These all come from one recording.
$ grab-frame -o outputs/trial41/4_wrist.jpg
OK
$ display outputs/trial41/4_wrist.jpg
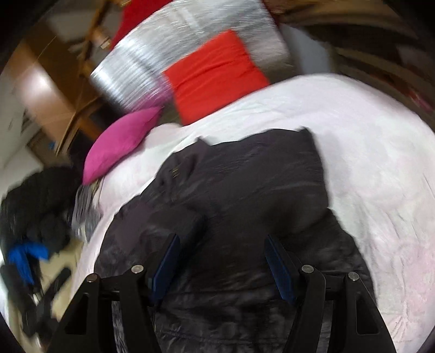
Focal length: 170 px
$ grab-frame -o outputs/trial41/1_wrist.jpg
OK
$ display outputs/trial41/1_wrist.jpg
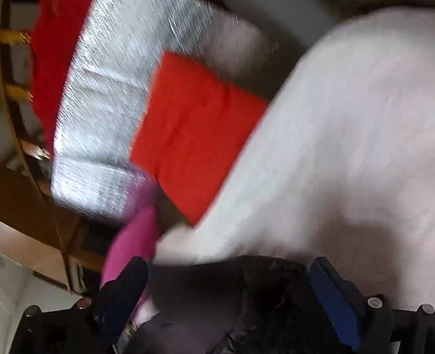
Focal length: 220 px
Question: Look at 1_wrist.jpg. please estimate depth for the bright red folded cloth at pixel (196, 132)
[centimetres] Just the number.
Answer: 54.1

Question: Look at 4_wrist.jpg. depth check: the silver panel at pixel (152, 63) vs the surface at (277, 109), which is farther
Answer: silver panel at pixel (152, 63)

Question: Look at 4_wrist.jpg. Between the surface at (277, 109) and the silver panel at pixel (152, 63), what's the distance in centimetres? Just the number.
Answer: 73.0

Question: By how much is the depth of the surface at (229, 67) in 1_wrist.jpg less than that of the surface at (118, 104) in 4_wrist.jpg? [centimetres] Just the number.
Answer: 17.2

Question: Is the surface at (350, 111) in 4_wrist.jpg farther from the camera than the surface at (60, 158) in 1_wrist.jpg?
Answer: Nope

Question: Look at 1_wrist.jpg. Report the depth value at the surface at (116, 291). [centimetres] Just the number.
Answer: 7.2

